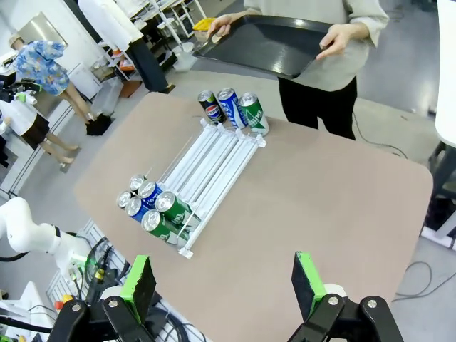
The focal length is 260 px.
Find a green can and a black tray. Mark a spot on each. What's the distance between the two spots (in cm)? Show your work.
Green can: at (249, 102), depth: about 65.1 cm
Black tray: at (278, 45), depth: about 67.7 cm
Difference in the image plane: about 20.8 cm
Depth difference = 67.7 - 65.1 = 2.6 cm
Straight-line distance = sqrt(difference in the image plane^2 + depth difference^2) = sqrt(20.8^2 + 2.6^2) = 21.0 cm
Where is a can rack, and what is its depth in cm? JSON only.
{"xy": [203, 172], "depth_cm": 75.2}
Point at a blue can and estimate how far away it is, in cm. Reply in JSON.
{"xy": [229, 100], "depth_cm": 69.4}
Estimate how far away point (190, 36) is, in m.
3.459
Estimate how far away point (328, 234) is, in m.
0.532
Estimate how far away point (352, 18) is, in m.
0.595
